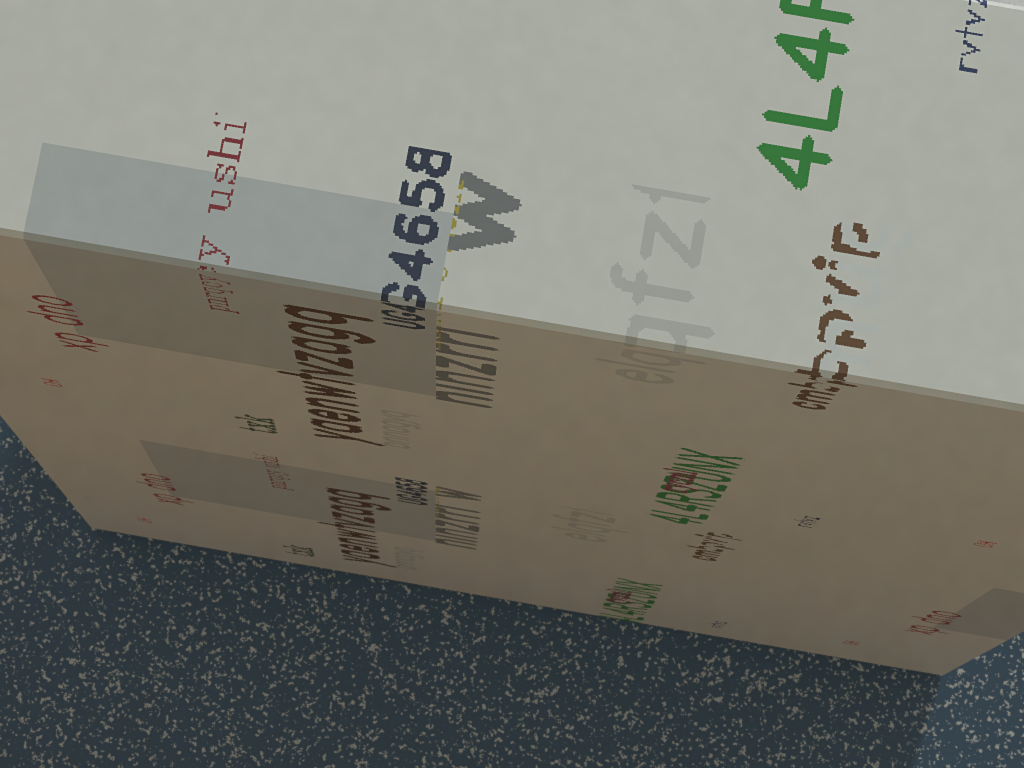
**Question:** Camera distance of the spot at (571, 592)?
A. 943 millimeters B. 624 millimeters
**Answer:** B

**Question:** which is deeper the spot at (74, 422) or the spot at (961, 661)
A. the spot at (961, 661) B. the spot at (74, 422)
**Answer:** A

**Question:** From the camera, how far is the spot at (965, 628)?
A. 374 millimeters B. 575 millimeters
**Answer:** B

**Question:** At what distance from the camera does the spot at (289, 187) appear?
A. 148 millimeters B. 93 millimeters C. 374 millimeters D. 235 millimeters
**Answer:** C

